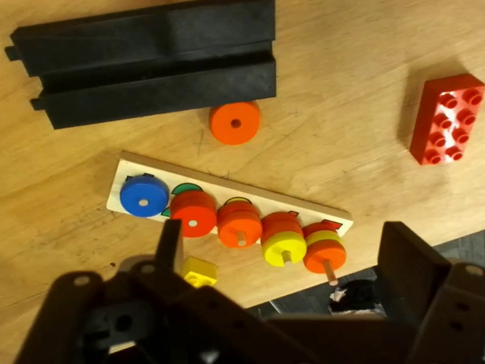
Operator: Roughly how long would you say the red brick at [449, 121] is in mm? No need to be exact.
Robot: roughly 66 mm
Operator: what's the real distance the yellow brick at [199, 272] to the black grooved block at [151, 56]
(in mm) No need to be exact.
Robot: roughly 213 mm
Operator: Can you tell me whether the yellow brick at [199, 272] or the red brick at [449, 121] is closer to the camera?
Robot: the red brick
